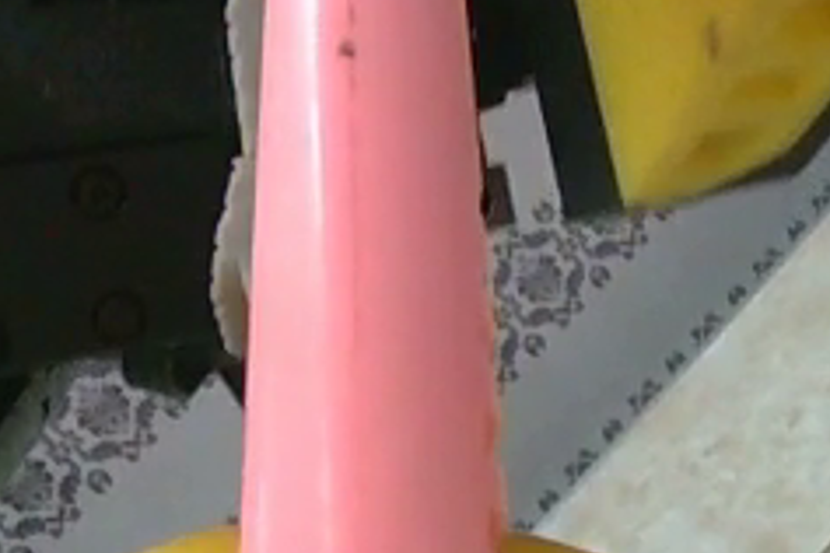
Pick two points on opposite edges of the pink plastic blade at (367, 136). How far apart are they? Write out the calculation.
Physical size ~ 1.3 cm
Edges: (261, 135), (474, 139)
Apparent size = sqrt((474 - 261)**2 + (139 - 135)**2) = 213 px
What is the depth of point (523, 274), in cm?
85.3
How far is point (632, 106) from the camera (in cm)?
15.6
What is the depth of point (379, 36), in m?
0.086
